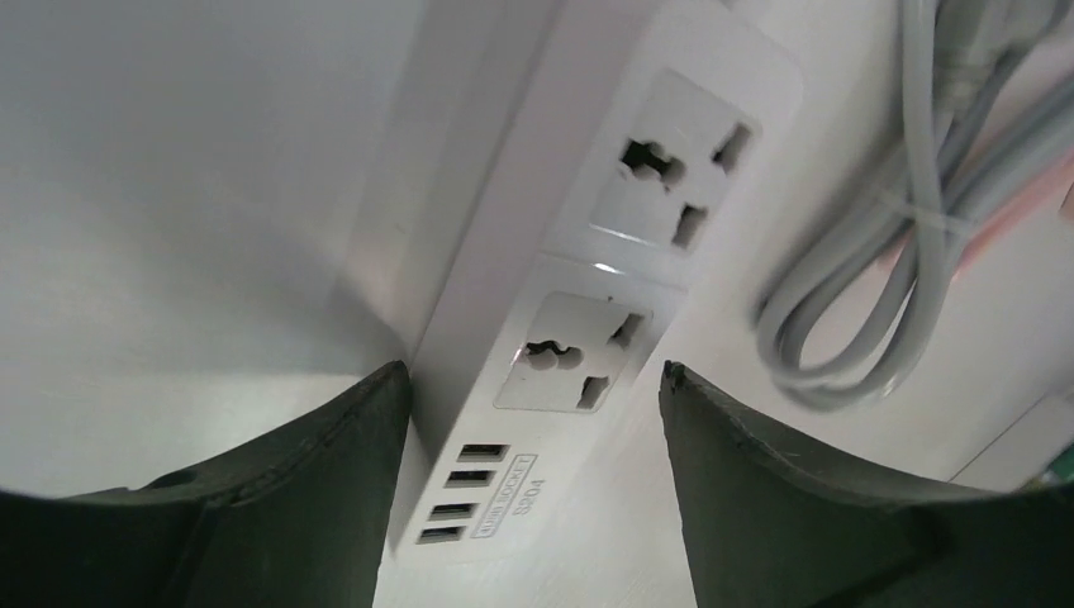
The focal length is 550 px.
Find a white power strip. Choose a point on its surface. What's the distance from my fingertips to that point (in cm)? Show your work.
Where the fingertips would meet: at (534, 370), depth ≈ 14.9 cm
White power strip: at (657, 108), depth ≈ 11.1 cm
Forward = object depth - fingertip depth = 11.1 - 14.9 = -3.8 cm
Right of the fingertips ≈ 2.6 cm
Down from the fingertips ≈ -5.8 cm
Total distance = sqrt(forward^2 + right^2 + down^2) = sqrt((-3.8)^2 + 2.6^2 + (-5.8)^2) = 7.4 cm
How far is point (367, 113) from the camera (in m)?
0.11
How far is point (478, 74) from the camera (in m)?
0.12
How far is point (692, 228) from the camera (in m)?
0.13
